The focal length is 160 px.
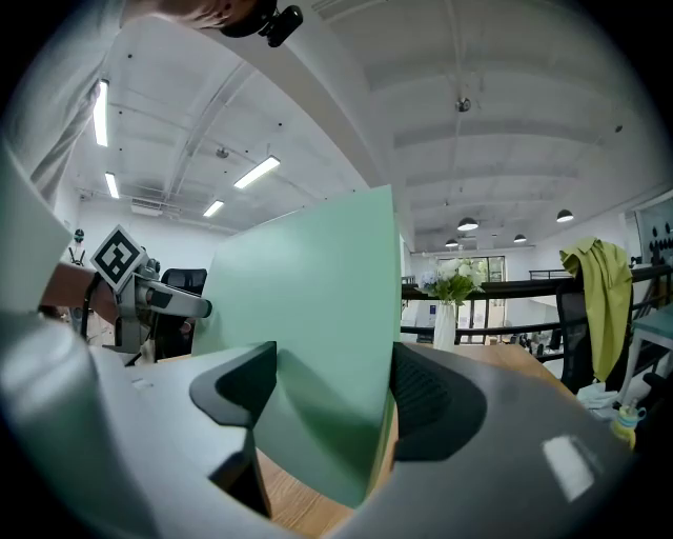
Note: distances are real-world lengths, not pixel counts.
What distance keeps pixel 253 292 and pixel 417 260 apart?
7.886 metres

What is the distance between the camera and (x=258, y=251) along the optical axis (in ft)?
0.524

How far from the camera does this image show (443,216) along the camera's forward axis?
5.165 meters

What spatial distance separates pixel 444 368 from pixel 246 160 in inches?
167.95

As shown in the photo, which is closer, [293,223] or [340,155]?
[293,223]

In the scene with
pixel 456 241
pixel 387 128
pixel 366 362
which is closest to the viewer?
pixel 366 362

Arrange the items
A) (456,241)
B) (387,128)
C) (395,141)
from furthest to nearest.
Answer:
1. (456,241)
2. (395,141)
3. (387,128)

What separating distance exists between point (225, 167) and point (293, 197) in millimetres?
2239

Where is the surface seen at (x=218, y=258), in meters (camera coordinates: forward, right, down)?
(0.206, -0.175, -0.012)

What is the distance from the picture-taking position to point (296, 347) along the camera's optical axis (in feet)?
0.355

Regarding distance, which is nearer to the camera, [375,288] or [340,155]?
[375,288]

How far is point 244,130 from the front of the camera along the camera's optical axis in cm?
205.5

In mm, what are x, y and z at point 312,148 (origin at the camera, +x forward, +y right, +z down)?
(2819, -455, -2418)

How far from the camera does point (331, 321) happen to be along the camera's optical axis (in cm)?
10.6

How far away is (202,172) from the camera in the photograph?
115.17 inches

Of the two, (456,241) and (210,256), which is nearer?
(210,256)

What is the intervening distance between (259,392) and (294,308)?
0.064 meters

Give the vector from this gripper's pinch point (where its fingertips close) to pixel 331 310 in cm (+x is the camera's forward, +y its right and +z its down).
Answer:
(0.2, 0.5, -2.3)

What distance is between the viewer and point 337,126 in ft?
3.132

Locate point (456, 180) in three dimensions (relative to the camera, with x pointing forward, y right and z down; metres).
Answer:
(3.334, 3.265, -2.305)

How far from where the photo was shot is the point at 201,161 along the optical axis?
2569mm

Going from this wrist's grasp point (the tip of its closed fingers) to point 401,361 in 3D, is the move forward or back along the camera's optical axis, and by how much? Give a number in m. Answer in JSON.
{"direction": "back", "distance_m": 0.023}

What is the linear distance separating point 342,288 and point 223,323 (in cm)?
14.1

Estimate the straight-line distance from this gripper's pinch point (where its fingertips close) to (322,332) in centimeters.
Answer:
0.8

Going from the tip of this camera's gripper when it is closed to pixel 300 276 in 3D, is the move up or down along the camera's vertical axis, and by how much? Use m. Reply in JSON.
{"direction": "up", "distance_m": 0.045}

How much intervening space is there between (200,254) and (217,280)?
20.441 feet

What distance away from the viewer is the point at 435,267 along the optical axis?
0.451 meters
